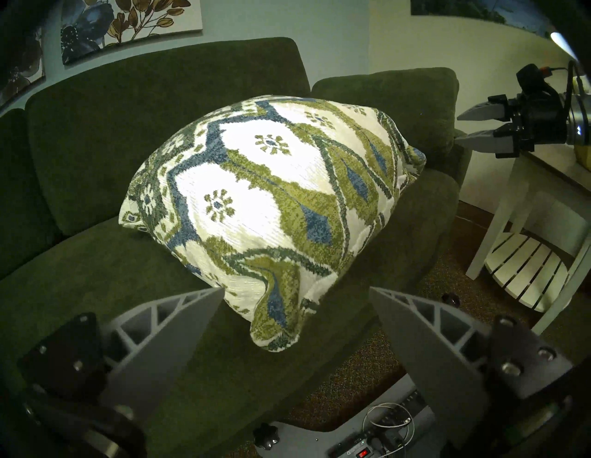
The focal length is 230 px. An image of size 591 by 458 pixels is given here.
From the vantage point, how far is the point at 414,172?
0.394 metres

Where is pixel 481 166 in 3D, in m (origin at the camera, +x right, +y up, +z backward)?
(1.148, 0.389, -1.217)

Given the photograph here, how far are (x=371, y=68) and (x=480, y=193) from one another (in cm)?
117.3

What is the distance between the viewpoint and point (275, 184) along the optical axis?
0.627 feet

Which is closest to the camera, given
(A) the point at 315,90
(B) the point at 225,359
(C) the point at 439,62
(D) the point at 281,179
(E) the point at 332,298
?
(D) the point at 281,179

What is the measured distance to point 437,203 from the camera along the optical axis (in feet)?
1.758

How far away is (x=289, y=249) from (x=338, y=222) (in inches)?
2.57

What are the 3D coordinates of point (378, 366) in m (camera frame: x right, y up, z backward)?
(0.277, -0.451, -0.696)

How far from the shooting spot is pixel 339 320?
412mm

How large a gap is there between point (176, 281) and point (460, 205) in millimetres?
1688

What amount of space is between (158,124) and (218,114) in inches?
17.41

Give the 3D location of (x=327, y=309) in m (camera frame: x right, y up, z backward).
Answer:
(0.056, -0.136, -0.377)

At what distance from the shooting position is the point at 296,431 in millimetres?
485

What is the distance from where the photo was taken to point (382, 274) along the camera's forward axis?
0.444 metres

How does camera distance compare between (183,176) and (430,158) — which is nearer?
(183,176)

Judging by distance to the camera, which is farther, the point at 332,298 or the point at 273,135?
the point at 332,298

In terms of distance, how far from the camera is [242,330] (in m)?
0.306

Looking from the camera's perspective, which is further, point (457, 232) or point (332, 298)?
point (457, 232)

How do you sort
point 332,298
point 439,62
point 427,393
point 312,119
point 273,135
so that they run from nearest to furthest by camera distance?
1. point 427,393
2. point 273,135
3. point 312,119
4. point 332,298
5. point 439,62

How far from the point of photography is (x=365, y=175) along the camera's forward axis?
251 millimetres

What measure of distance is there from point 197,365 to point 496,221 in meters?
1.038

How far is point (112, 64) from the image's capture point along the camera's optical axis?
51.0 centimetres

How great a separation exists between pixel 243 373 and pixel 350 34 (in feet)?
6.117
